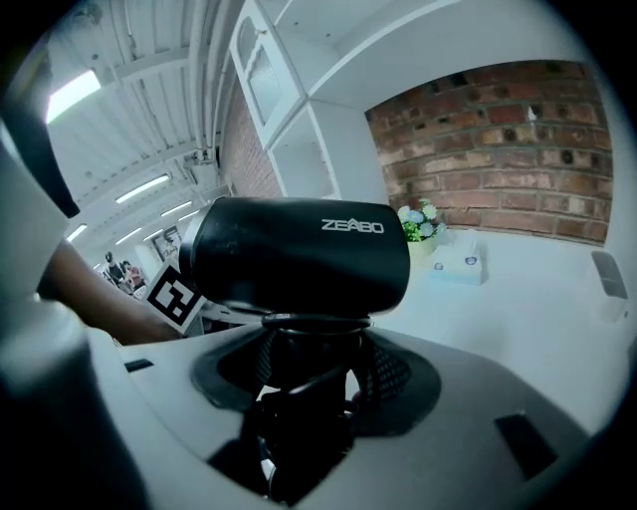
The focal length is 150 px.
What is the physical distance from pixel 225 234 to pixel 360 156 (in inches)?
17.23

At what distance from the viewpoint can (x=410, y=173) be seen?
1.457 ft

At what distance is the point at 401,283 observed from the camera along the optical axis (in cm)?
8.0

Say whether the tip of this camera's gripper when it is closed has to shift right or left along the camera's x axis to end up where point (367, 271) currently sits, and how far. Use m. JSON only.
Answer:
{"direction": "right", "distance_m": 0.034}

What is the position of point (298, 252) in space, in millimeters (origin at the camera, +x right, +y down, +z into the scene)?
(-10, 1, 76)

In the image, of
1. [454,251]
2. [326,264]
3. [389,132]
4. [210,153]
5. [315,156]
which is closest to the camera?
[326,264]

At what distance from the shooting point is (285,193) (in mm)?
555

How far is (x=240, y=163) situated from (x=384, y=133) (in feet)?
6.574

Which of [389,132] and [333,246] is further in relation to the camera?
[389,132]

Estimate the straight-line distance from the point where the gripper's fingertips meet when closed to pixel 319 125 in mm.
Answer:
397

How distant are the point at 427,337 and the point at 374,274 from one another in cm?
26.6

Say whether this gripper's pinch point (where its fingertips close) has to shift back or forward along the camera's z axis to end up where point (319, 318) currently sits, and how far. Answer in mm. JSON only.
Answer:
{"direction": "back", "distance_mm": 27}

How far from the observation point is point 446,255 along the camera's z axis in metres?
0.306

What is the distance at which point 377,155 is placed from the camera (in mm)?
428

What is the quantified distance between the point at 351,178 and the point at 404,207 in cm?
16.6

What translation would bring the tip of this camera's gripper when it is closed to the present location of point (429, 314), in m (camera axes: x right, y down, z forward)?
(0.239, 0.078, 0.149)

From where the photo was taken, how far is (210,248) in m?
0.075

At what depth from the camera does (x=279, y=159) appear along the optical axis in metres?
0.512

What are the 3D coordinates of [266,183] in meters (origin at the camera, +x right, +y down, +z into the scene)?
(-0.514, -0.676, 1.390)

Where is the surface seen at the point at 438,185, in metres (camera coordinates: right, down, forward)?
(0.396, -0.214, 0.391)

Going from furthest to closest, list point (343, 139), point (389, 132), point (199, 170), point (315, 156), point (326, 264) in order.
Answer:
point (199, 170)
point (315, 156)
point (389, 132)
point (343, 139)
point (326, 264)

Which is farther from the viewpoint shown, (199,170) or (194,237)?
(199,170)

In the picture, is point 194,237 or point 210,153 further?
point 210,153

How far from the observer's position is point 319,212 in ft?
0.282

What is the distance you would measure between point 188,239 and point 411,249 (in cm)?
47.0

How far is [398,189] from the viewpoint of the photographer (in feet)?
1.663

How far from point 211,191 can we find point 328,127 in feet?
10.663
